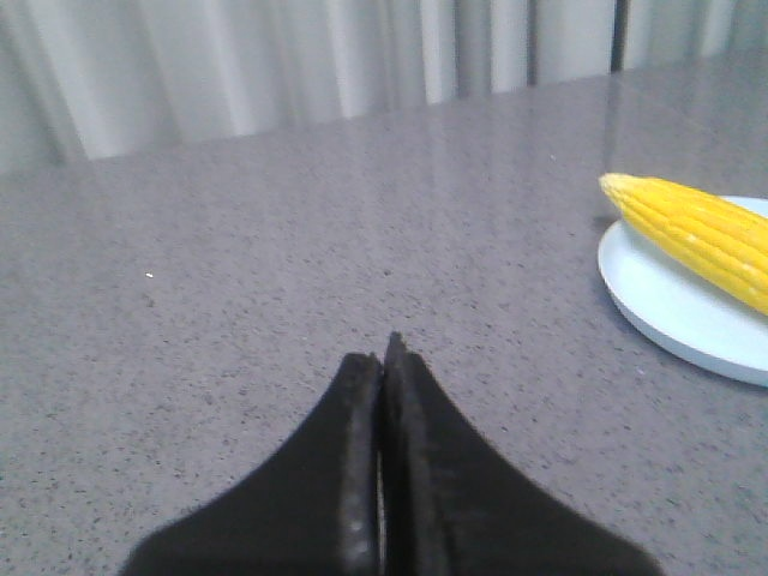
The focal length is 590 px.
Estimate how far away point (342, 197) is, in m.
0.550
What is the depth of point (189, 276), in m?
0.460
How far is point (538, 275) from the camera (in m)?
0.416
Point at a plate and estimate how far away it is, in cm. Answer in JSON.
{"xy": [687, 315], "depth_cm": 36.2}
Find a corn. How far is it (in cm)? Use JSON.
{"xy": [718, 239], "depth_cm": 35.7}
